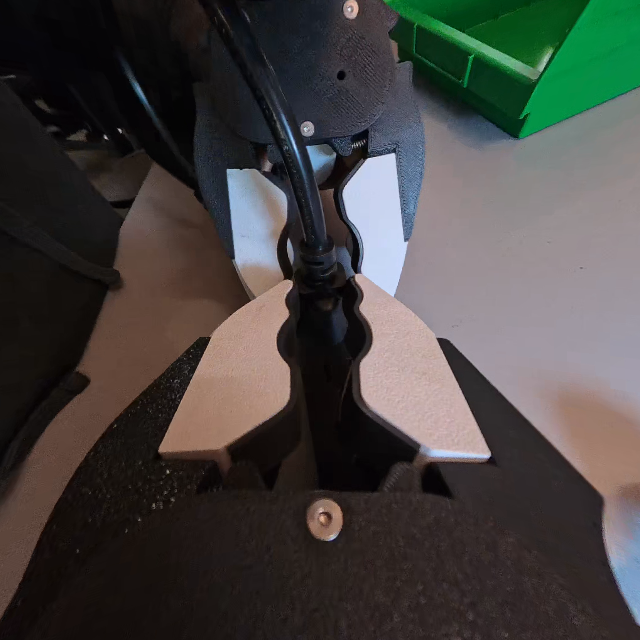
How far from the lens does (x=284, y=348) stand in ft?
0.306

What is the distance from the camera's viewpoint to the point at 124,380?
0.197 metres

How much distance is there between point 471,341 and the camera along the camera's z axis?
0.578 feet

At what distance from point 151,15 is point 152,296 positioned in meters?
0.185

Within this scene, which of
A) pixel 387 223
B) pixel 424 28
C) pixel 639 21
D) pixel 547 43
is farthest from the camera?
pixel 547 43

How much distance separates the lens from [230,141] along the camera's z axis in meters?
0.128

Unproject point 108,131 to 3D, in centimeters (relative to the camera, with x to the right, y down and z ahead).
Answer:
(-39.6, -35.6, 57.0)

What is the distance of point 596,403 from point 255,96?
0.200m

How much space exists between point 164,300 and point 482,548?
0.224 metres

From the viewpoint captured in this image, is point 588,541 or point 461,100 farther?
point 461,100

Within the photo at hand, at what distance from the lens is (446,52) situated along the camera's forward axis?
24.6cm

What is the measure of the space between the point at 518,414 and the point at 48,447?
0.235m

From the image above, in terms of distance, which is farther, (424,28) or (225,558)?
(424,28)

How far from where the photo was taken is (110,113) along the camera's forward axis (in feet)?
1.717

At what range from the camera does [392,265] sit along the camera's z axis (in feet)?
0.493

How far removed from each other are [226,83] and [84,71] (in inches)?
9.81

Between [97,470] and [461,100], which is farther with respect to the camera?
[461,100]

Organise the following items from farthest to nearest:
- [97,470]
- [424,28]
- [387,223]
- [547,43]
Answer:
[547,43] → [424,28] → [387,223] → [97,470]

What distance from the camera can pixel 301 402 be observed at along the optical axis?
16.1cm

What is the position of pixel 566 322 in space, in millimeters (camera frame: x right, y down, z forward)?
(140, 1, 173)

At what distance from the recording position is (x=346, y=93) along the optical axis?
117 mm

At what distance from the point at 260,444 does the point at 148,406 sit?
28 millimetres

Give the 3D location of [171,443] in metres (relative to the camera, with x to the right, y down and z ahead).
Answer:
(-0.031, 0.025, 0.067)
